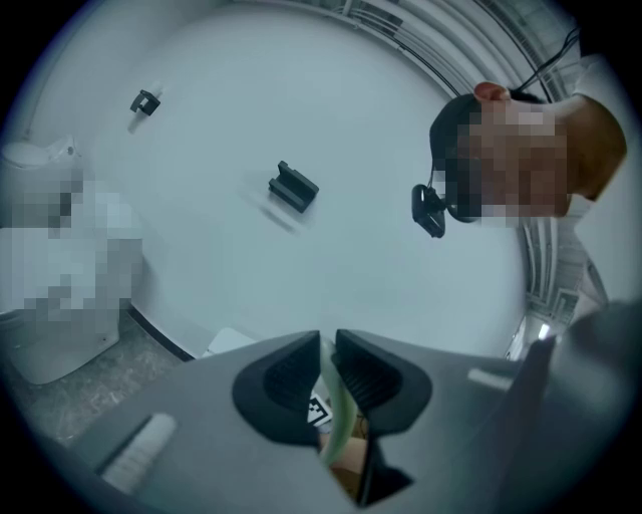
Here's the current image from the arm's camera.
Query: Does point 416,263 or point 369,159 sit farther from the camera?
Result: point 416,263
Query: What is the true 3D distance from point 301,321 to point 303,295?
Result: about 126 mm
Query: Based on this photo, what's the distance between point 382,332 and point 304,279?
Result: about 506 mm
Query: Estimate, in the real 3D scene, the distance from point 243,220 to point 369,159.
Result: about 600 mm
